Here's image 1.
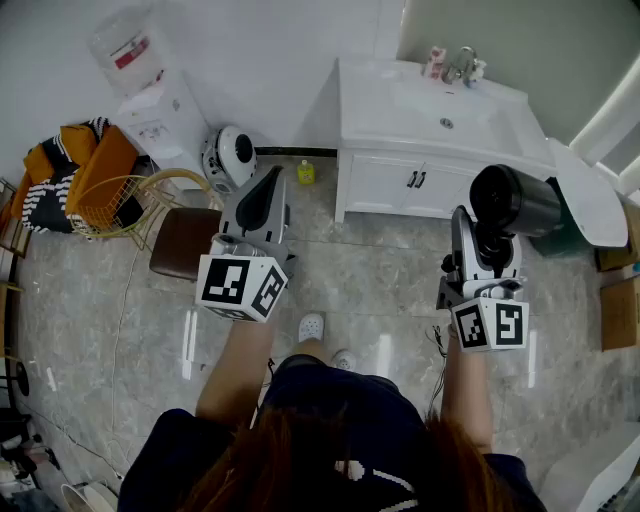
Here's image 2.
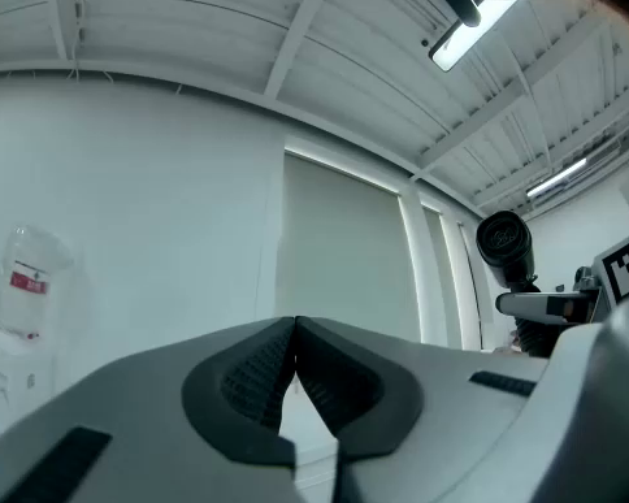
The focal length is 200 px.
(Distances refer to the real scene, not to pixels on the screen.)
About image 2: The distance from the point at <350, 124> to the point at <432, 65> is 1.06 metres.
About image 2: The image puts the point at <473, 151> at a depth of 2.29 metres.
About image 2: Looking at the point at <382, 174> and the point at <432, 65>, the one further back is the point at <382, 174>.
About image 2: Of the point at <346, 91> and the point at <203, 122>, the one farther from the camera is the point at <346, 91>.
